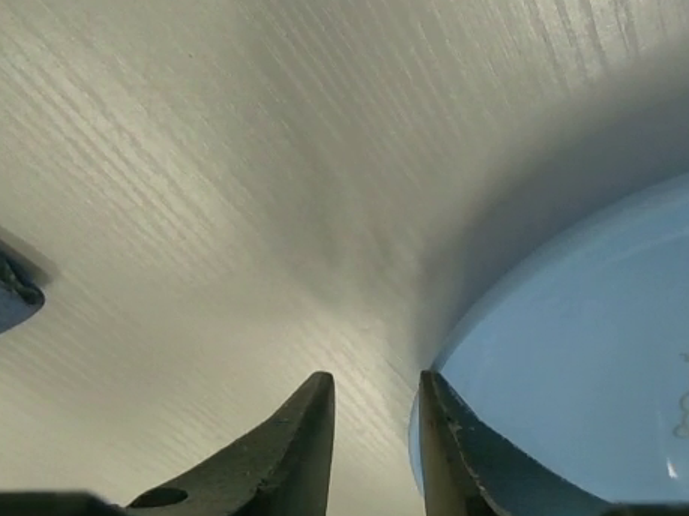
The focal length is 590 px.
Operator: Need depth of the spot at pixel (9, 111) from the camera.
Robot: Approximately 128 mm.
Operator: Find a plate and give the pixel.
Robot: (661, 326)
